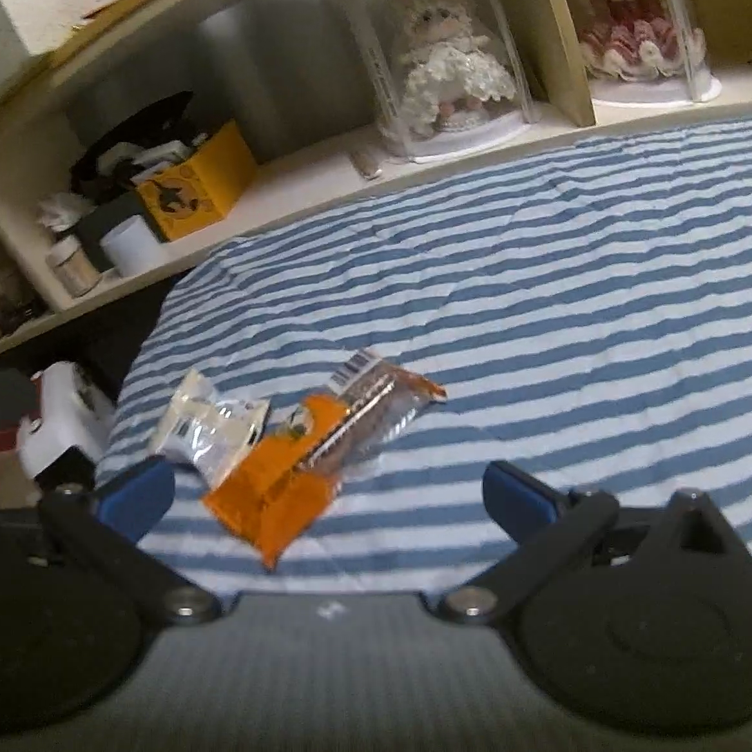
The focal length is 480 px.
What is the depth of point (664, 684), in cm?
3.4
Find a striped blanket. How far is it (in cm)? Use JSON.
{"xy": [626, 314], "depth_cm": 26.5}
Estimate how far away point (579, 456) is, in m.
0.226
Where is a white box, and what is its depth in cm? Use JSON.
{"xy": [17, 14], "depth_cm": 31.8}
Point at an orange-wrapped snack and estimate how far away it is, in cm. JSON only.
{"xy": [285, 482], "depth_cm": 25.2}
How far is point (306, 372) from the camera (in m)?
0.335
